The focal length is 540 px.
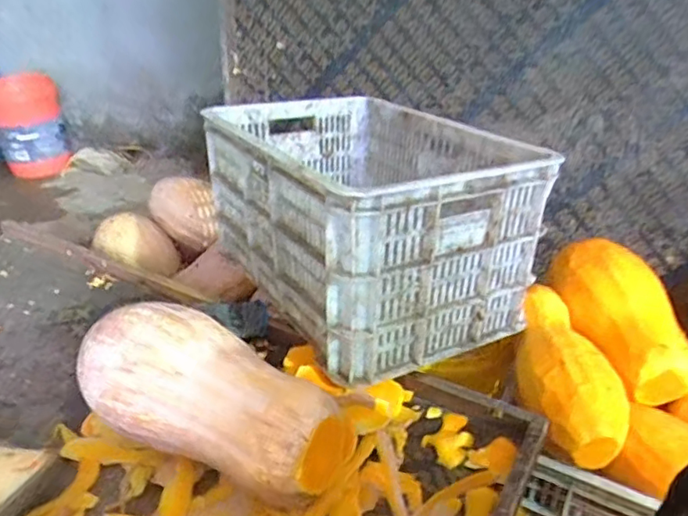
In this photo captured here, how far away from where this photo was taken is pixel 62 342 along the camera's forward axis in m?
0.906

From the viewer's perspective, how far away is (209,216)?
125.6 cm

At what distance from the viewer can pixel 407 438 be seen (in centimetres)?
69.2

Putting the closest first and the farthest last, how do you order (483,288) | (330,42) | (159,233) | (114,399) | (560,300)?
1. (114,399)
2. (483,288)
3. (560,300)
4. (159,233)
5. (330,42)

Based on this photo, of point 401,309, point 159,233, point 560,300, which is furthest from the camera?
point 159,233

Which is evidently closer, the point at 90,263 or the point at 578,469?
the point at 578,469

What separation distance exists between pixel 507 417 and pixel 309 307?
12.01 inches

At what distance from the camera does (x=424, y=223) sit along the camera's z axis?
0.670 meters

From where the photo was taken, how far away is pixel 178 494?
633 millimetres

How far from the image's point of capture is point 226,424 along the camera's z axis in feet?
1.885

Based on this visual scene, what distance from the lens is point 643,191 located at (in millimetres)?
1397

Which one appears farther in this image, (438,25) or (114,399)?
(438,25)

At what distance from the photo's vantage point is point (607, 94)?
1.347 m

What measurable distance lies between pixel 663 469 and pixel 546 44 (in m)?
1.031

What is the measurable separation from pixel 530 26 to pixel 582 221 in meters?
0.517

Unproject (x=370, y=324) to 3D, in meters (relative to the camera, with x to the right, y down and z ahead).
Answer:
(0.035, 0.085, 0.692)

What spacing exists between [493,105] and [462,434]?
1.024 metres

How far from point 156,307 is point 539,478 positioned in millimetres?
581

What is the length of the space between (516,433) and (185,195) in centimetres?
89.5

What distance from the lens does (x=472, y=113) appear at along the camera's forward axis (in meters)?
1.483

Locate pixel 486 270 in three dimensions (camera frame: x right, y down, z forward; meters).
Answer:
(0.202, 0.018, 0.766)

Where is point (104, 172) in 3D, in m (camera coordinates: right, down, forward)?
(-1.123, -0.398, 2.609)

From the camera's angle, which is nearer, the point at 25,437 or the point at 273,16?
the point at 25,437
